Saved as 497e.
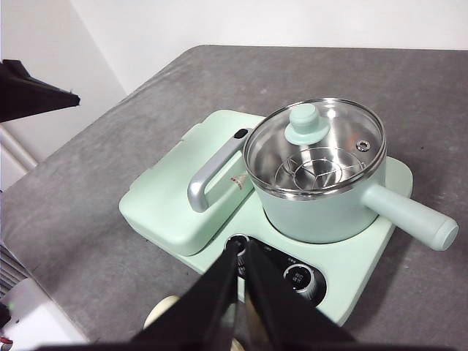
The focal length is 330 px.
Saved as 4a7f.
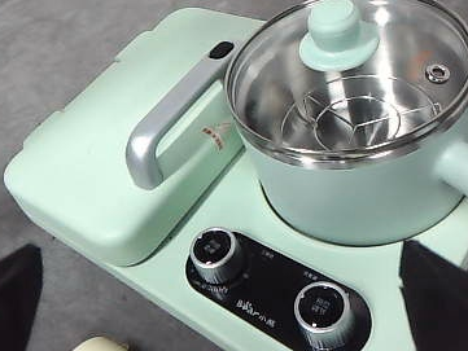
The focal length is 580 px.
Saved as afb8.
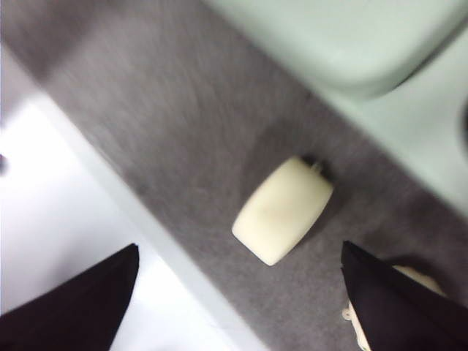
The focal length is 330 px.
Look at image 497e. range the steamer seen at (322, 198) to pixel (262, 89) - 49 cm.
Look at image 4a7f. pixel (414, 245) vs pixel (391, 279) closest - Pixel (414, 245).
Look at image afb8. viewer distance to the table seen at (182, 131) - 24 cm.
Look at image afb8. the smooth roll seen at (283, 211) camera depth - 18 cm.
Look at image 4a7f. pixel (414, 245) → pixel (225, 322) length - 27 cm.
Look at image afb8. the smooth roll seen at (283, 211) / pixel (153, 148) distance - 12 cm.
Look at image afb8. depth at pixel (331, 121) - 21 cm.
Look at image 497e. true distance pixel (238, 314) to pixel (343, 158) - 23 cm.
